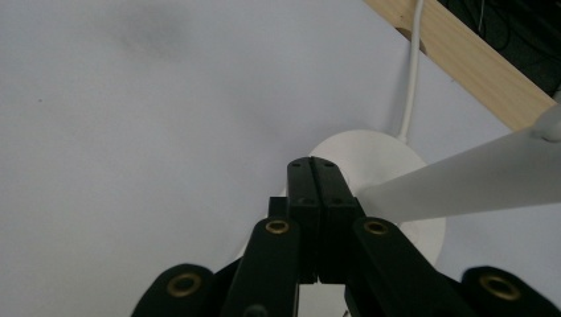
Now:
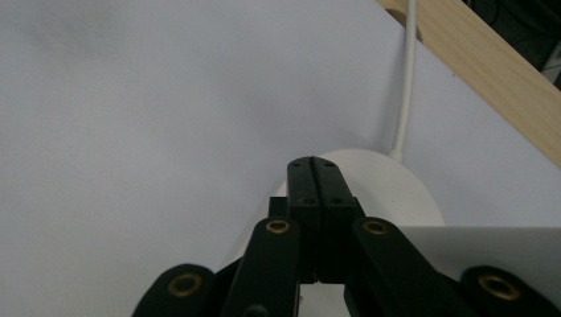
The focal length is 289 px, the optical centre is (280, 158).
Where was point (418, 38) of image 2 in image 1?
[422, 50]
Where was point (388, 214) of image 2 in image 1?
[394, 182]
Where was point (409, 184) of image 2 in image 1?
[412, 161]
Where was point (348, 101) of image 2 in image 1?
[362, 98]
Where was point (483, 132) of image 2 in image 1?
[479, 128]
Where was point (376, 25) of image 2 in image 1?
[386, 39]
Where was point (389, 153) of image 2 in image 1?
[395, 137]
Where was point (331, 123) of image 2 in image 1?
[348, 115]
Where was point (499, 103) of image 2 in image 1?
[493, 105]
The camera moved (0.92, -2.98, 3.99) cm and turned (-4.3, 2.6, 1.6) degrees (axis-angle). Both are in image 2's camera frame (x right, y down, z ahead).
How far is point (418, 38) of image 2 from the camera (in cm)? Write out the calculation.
In image 1: (422, 50)
Lens distortion: small
Corrected for the turn = (422, 50) rotated by (4.3, -2.6, -1.6) degrees = (407, 23)
Disparity in y = 23 - 38 = -15 px
Pixels from centre = 23 - 158 = -135 px
Depth = (focal length * move down - pixels from centre * move ahead) / disparity = (289 * (-2.98) - (-135) * 3.99) / (-15) = (-861.22 - (-538.65)) / (-15) = -322.57 / (-15) = 21.5 cm
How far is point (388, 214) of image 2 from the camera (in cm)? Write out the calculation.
In image 1: (394, 182)
Lens distortion: small
Corrected for the turn = (394, 182) rotated by (4.3, -2.6, -1.6) degrees = (379, 157)
Disparity in y = 157 - 214 = -57 px
Pixels from centre = 157 - 158 = -1 px
Depth = (focal length * move down - pixels from centre * move ahead) / disparity = (289 * (-2.98) - (-1) * 3.99) / (-57) = (-861.22 - (-3.99)) / (-57) = -857.23 / (-57) = 15.0 cm
